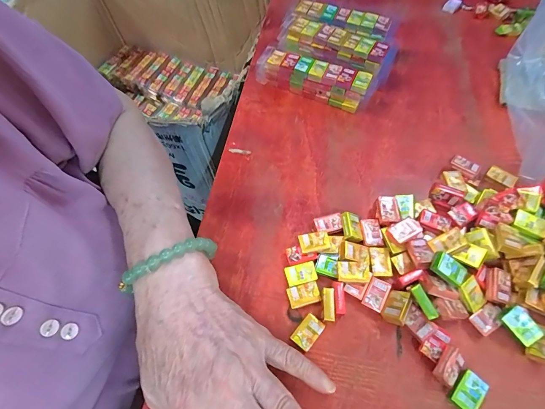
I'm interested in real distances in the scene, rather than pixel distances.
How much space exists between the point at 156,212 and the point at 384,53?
0.981 ft

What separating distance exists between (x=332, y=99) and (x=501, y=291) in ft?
0.819

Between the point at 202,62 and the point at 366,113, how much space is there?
0.617 m

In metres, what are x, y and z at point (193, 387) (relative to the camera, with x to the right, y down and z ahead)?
(-0.049, 0.113, 0.188)

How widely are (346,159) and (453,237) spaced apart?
13.1 centimetres

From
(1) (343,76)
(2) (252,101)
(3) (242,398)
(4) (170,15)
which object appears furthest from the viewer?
(4) (170,15)

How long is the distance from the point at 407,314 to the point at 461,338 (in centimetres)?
4.2

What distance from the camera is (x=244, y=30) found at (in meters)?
0.690

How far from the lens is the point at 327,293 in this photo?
240 millimetres

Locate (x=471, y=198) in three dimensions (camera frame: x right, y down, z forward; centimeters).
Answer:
(18.6, -0.5, 28.5)

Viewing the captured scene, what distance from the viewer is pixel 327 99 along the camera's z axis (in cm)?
36.0

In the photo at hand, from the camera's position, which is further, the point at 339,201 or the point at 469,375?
the point at 339,201

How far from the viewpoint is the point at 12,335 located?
0.215m

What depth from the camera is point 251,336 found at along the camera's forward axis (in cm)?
21.3

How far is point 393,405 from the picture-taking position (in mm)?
218

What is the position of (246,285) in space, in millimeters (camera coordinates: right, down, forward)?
(-23, 69, 261)

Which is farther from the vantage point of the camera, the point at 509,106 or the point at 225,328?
the point at 509,106

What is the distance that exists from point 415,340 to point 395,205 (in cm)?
11.2

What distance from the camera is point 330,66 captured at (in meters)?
0.346

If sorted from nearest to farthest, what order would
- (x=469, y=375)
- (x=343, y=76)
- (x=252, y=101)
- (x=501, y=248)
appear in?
1. (x=469, y=375)
2. (x=501, y=248)
3. (x=343, y=76)
4. (x=252, y=101)

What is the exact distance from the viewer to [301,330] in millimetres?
236

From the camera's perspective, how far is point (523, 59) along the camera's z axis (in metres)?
0.348

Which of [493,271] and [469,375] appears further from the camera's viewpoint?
[493,271]
